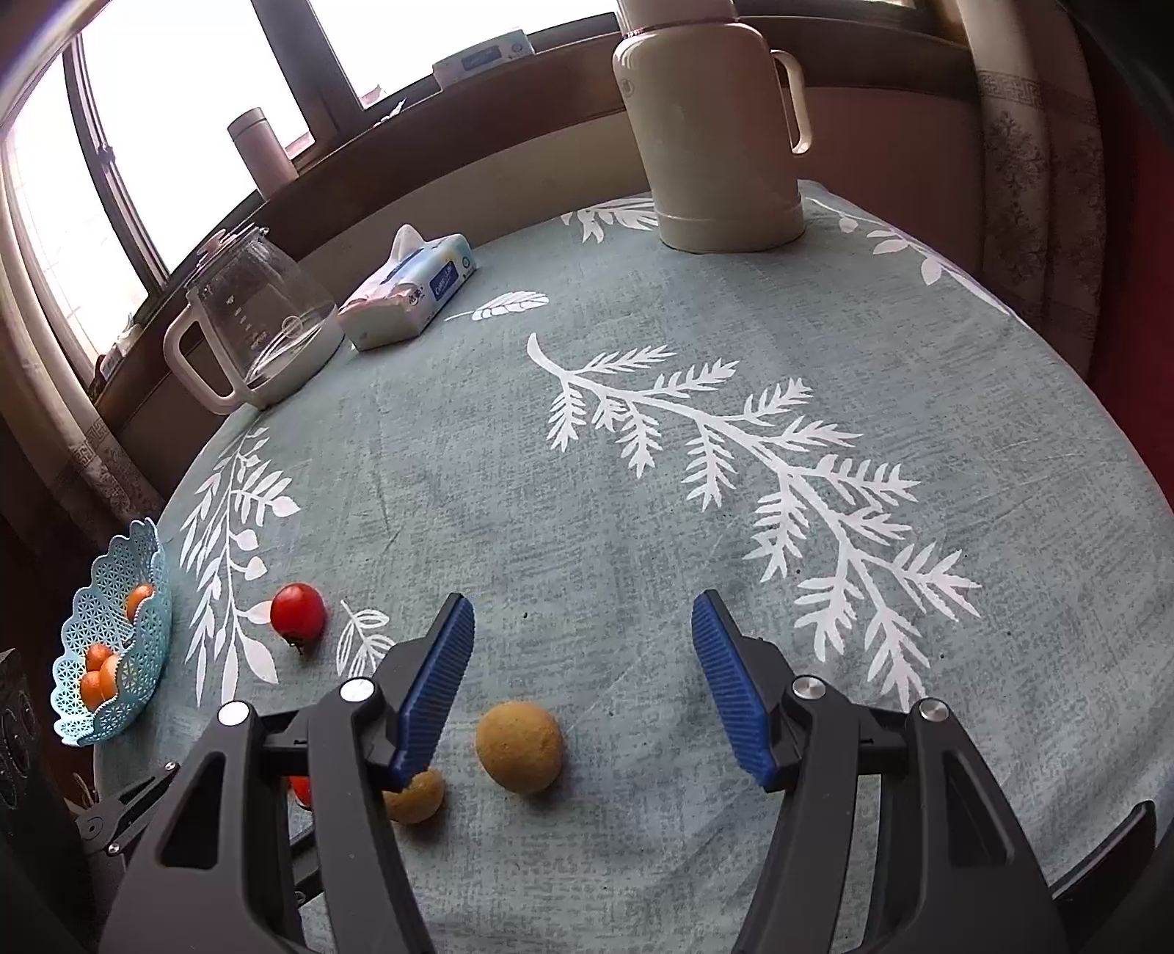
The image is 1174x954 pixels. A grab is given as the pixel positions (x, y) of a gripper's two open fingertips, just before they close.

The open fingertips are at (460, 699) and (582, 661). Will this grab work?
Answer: No

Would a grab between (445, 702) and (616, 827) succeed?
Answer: Yes

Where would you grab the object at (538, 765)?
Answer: [[507, 825], [550, 677]]

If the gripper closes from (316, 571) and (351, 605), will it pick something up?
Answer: No

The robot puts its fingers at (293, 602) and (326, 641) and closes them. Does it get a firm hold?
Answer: Yes

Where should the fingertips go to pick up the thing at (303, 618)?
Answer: [[269, 663], [349, 568]]

